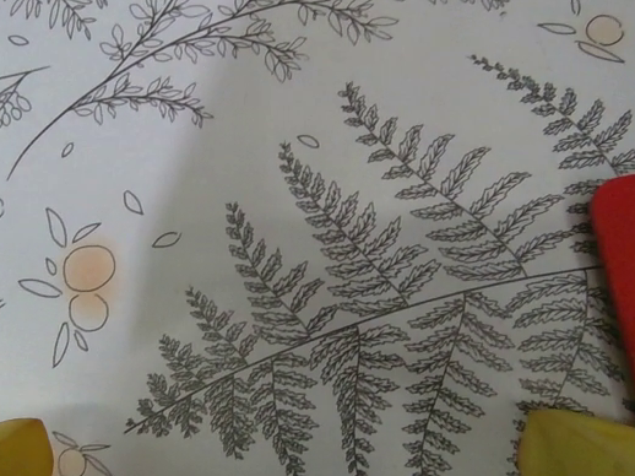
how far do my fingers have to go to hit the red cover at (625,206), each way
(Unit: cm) right 6.5cm, up 4.2cm, forward 1.7cm
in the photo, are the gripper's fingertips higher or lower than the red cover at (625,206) lower
